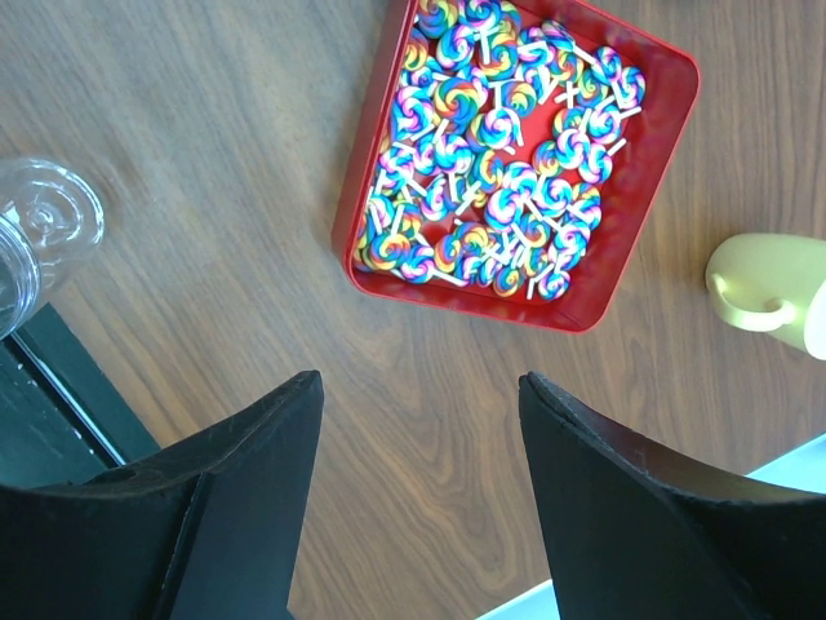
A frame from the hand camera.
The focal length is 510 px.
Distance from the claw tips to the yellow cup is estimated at 34.6cm.
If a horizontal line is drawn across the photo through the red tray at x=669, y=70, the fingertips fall below it.
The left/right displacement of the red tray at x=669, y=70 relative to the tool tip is 15.5cm to the right.
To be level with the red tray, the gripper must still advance 24.0cm.
